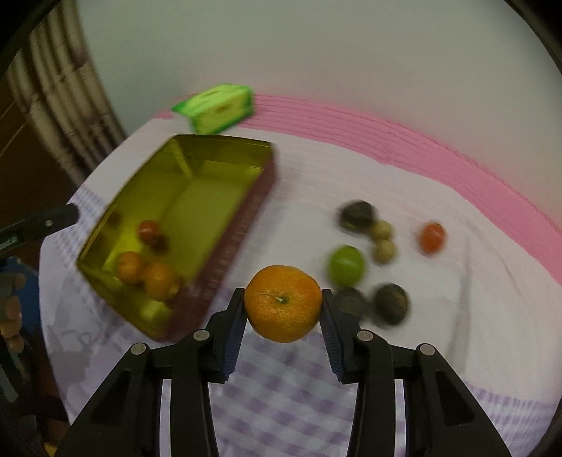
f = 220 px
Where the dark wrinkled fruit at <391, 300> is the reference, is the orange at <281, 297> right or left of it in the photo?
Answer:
left
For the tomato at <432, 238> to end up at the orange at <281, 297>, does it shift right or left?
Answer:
left
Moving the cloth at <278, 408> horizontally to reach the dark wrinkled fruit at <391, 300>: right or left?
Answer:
right
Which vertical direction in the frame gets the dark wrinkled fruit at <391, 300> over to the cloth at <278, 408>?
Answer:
down
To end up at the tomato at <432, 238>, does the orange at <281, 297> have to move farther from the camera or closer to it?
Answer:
farther
